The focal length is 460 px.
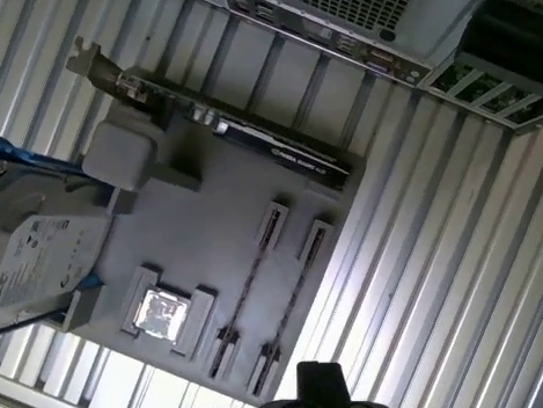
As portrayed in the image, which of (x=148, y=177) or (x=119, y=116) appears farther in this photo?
(x=119, y=116)

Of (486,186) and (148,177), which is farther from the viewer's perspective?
(486,186)

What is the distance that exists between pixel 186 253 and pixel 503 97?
25.5 centimetres

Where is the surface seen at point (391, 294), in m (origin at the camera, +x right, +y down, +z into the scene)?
(0.097, 0.073, 0.360)

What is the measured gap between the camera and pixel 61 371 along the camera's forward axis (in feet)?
1.218

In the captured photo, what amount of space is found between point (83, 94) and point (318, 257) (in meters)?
0.229

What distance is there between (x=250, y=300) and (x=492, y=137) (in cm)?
23.1

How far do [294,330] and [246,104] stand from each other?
183mm

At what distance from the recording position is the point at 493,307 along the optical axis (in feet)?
1.170

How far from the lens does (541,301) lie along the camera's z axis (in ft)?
1.166

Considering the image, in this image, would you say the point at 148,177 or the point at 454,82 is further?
the point at 454,82

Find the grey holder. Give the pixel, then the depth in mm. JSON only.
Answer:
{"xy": [206, 212], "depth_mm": 361}

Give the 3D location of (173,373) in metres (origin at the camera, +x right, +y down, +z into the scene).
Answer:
(-0.079, 0.136, 0.360)

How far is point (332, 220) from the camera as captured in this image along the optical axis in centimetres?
35.9

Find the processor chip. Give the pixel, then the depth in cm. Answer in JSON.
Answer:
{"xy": [162, 314], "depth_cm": 35.0}

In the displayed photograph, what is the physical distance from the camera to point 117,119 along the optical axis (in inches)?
14.43

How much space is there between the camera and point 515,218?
0.357 meters

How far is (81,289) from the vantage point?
0.335 meters

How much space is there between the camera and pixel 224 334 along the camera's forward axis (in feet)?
1.147
